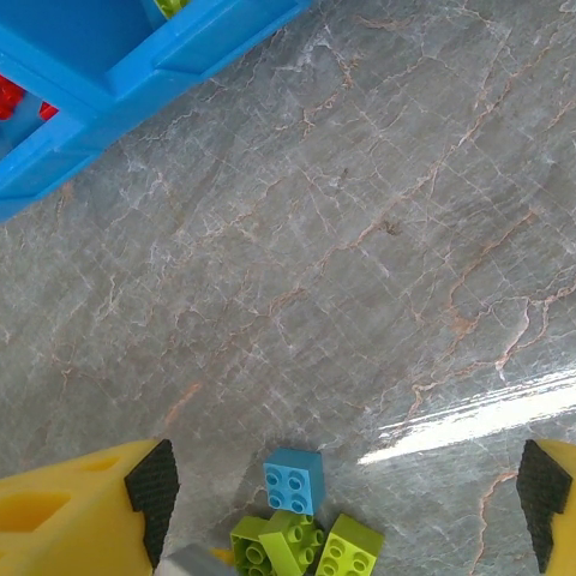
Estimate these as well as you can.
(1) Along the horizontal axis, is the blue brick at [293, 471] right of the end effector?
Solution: no
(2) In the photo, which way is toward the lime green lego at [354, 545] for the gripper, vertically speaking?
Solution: down
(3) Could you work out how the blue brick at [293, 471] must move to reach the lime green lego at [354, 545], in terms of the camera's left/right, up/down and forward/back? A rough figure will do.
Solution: right by 4 cm / down by 4 cm / back by 0 cm
